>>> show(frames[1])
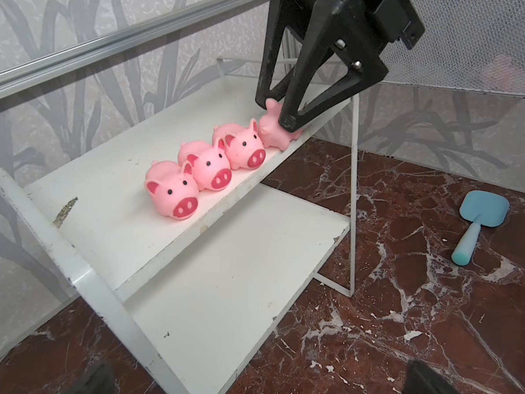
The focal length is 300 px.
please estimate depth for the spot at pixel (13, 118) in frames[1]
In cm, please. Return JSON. {"answer_cm": 50.4}
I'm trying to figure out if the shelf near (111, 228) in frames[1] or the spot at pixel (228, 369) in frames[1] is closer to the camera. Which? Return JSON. {"answer": "shelf near (111, 228) in frames[1]"}
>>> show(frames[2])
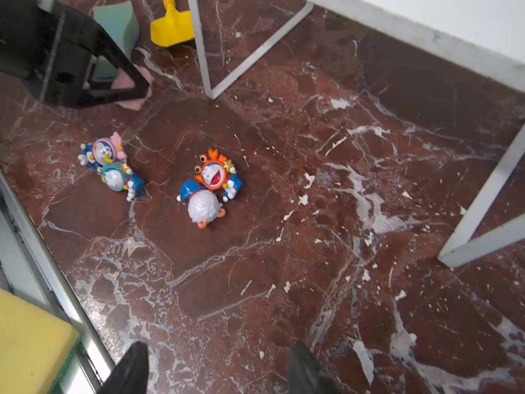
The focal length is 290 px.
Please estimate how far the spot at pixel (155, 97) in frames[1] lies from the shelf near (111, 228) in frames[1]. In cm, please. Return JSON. {"answer_cm": 53.4}
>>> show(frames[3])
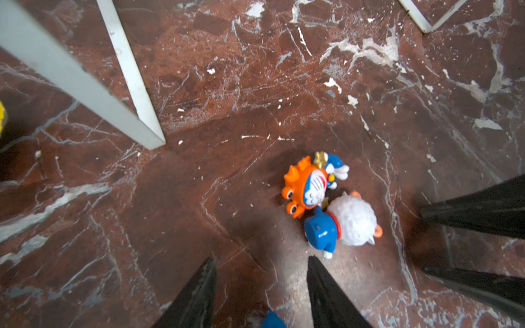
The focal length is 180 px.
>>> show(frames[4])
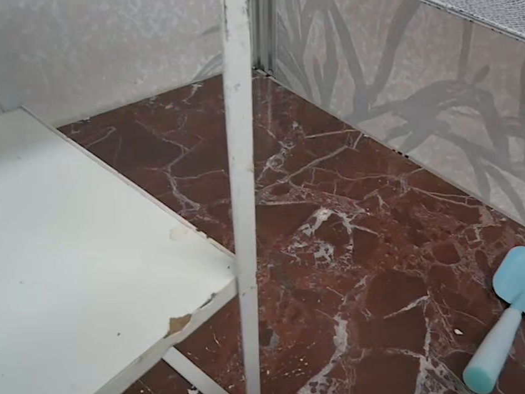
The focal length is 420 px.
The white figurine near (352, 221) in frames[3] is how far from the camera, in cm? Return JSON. {"answer_cm": 11.2}
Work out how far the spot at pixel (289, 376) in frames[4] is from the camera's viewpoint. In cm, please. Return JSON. {"answer_cm": 34.0}
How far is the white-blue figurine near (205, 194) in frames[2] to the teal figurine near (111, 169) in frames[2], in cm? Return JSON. {"answer_cm": 10.5}
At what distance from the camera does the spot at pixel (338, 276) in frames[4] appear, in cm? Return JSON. {"answer_cm": 41.9}
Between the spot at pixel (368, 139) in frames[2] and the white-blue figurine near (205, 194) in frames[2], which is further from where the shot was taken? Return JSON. {"answer": "spot at pixel (368, 139) in frames[2]"}
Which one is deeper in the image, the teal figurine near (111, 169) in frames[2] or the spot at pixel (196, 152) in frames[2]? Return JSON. {"answer": "spot at pixel (196, 152) in frames[2]"}
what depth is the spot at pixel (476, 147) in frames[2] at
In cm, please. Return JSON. {"answer_cm": 32.6}
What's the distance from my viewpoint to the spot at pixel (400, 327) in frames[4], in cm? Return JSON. {"answer_cm": 37.0}
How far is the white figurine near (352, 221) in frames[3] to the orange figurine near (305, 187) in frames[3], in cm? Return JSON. {"answer_cm": 3.4}
